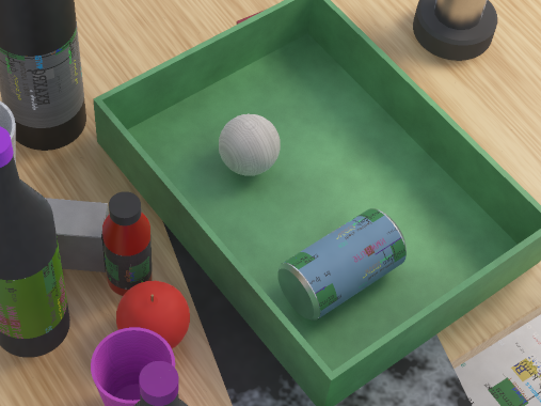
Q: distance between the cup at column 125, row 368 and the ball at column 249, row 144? Approx. 0.27 m.
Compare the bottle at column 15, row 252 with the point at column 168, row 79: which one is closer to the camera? The bottle at column 15, row 252.
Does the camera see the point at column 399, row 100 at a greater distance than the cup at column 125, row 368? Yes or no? Yes.
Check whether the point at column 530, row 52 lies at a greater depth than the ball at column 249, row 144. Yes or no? Yes.
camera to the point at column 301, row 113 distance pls Approx. 1.32 m.
